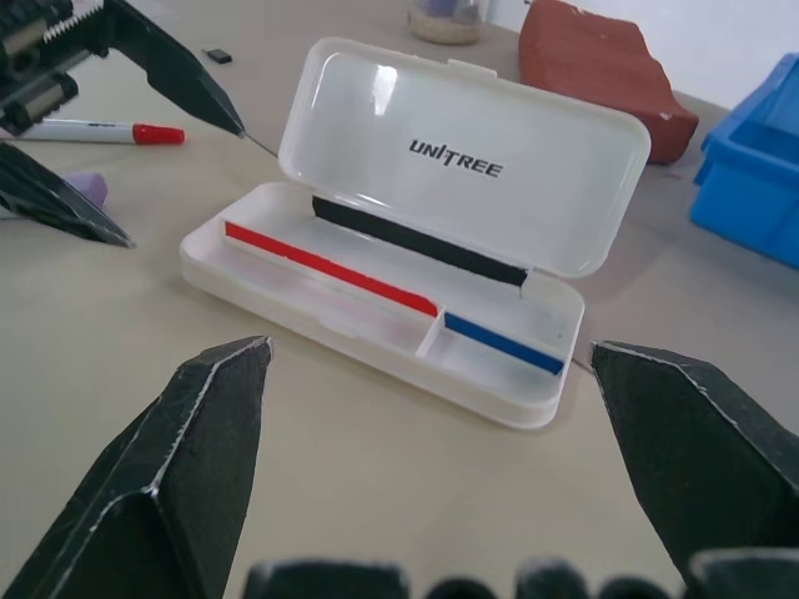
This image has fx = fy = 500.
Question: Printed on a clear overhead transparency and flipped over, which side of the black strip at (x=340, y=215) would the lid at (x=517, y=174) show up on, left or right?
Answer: left

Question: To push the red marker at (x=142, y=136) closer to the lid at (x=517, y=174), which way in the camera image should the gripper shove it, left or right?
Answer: right

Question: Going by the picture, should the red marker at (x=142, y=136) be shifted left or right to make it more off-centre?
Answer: left

